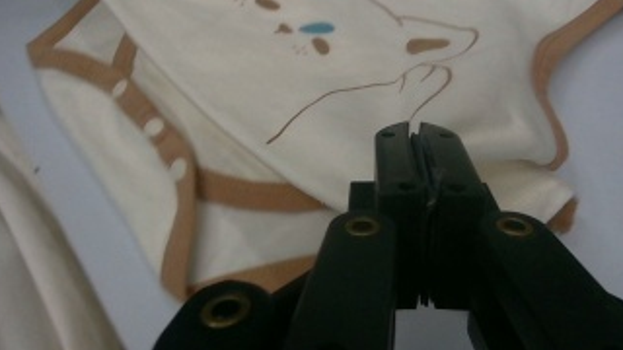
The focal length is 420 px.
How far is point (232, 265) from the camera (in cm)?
15.4
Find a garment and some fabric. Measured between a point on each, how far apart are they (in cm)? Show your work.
Garment: at (328, 22), depth ≈ 20.7 cm
Fabric: at (36, 327), depth ≈ 17.5 cm
Difference across the image ≈ 18.0 cm
Depth difference = 20.7 − 17.5 = 3.2 cm
Distance = √(difference across the image² + depth difference²) = √(18.0² + 3.2²) = 18.3 cm
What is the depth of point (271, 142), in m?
0.168
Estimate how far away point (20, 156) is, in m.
0.221
